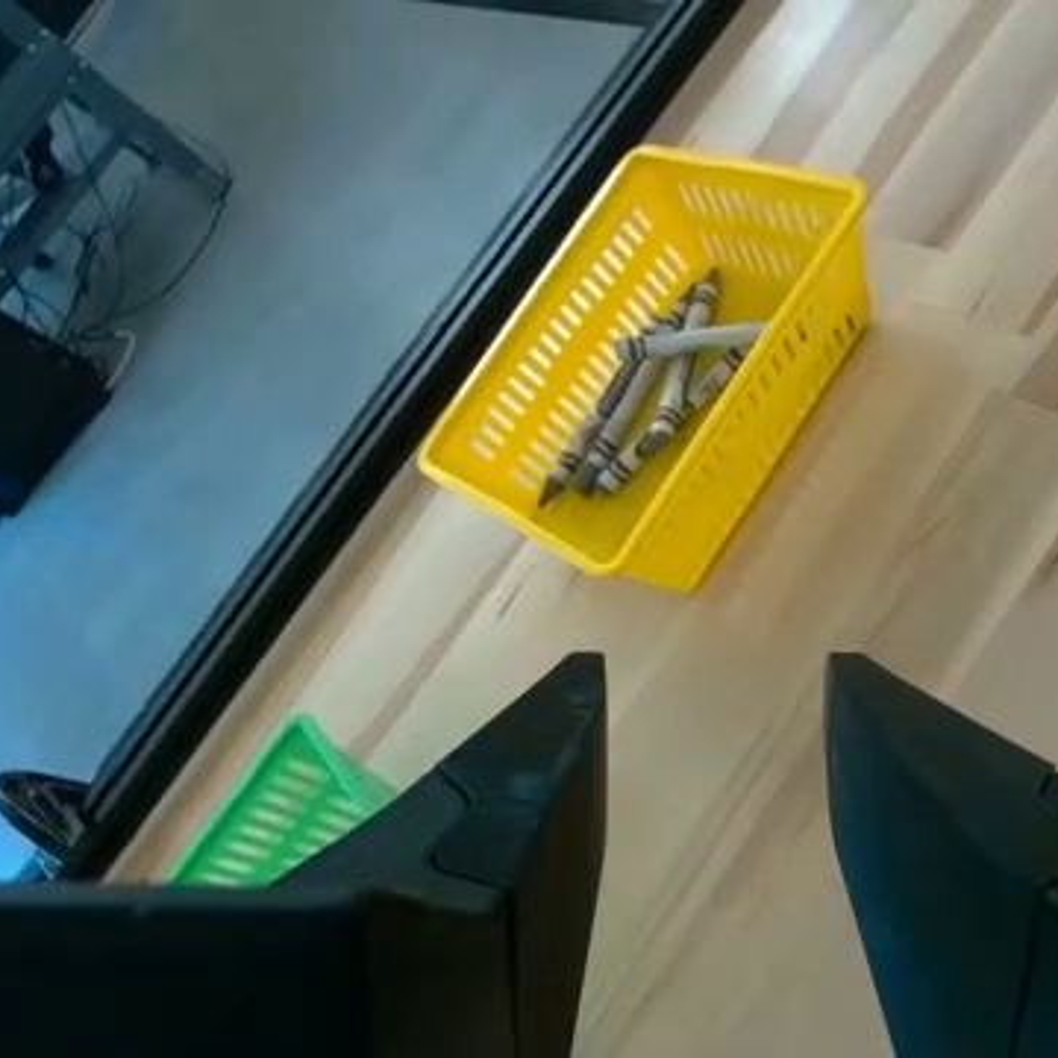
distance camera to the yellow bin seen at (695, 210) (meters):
0.37
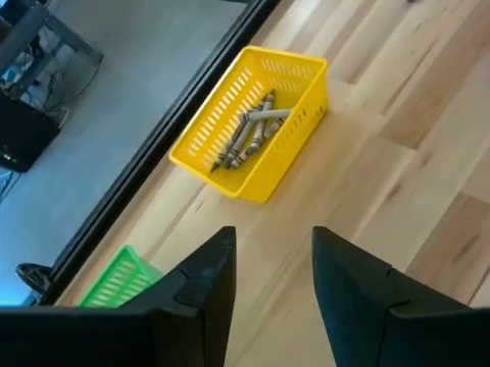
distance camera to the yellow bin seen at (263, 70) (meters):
0.37
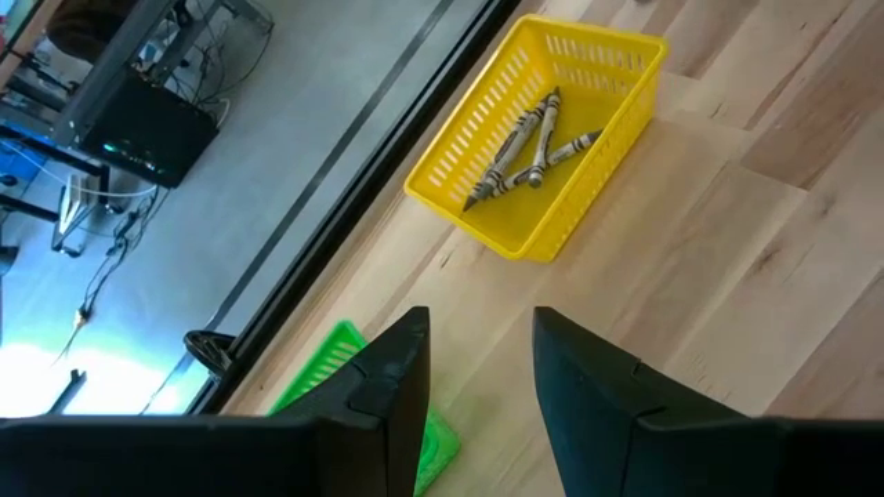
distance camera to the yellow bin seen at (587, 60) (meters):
0.30
